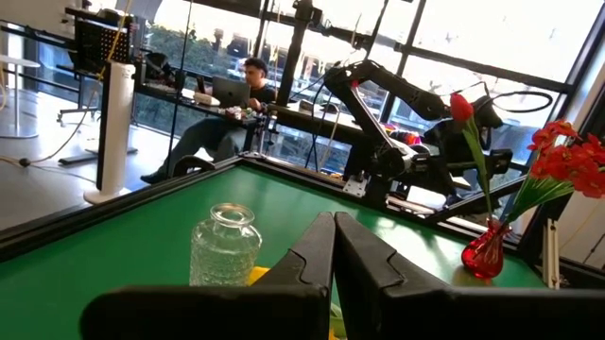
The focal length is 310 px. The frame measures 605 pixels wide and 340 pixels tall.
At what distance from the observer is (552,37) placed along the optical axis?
9.198 ft

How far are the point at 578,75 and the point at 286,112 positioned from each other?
3.14m

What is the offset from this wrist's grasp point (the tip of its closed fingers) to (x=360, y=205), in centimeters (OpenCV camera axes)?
(12.9, 6.2, 66.2)

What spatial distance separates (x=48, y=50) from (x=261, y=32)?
2590mm

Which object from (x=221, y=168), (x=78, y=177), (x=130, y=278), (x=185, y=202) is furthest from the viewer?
(x=78, y=177)

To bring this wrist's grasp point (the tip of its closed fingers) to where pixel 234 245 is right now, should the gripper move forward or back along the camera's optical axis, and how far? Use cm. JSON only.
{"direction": "forward", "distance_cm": 21.3}

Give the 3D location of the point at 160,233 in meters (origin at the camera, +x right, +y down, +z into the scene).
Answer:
(-0.207, 0.087, 0.435)

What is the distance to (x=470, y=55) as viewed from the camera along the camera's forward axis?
9.831ft

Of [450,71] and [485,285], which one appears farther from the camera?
[450,71]

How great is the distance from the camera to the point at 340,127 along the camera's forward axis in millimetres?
1131

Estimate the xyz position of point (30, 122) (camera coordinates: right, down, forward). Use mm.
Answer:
(-3050, -565, 3360)

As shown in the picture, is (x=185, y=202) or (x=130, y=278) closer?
(x=130, y=278)

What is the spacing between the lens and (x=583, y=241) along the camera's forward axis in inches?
113.67

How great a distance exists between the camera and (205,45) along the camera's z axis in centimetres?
344.4

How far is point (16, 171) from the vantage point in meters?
2.36

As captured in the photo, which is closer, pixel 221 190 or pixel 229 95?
pixel 221 190

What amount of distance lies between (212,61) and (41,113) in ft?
6.94

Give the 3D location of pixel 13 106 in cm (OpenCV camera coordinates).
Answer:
(-331.9, -76.2, 344.8)

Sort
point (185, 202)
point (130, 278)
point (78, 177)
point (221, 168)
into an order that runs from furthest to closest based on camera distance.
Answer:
point (78, 177) → point (221, 168) → point (185, 202) → point (130, 278)

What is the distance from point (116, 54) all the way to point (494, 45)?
3.28 metres

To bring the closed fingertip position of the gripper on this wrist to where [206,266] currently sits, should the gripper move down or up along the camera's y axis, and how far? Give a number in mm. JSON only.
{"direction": "down", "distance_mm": 82}

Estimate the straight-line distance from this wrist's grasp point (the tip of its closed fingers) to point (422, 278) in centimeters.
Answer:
5.1

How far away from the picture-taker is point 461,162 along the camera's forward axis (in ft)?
1.96

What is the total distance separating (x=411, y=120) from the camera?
10.412 ft

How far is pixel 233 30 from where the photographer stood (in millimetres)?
3373

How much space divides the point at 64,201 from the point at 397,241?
2416 millimetres

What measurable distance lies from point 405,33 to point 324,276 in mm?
3478
